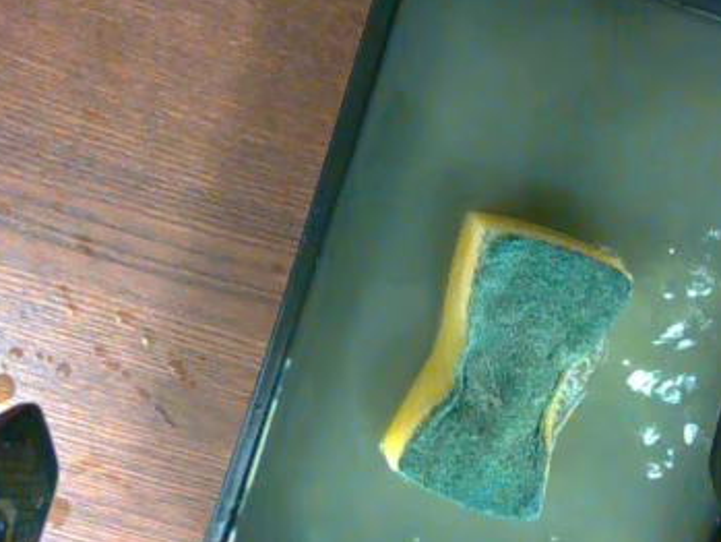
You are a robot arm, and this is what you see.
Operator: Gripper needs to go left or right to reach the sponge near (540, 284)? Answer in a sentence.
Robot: Pretty sure it's right.
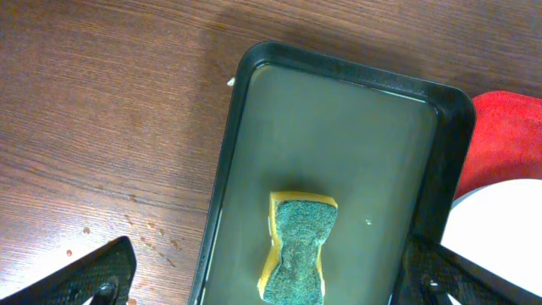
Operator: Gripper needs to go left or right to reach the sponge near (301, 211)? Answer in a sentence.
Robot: Pretty sure it's right.
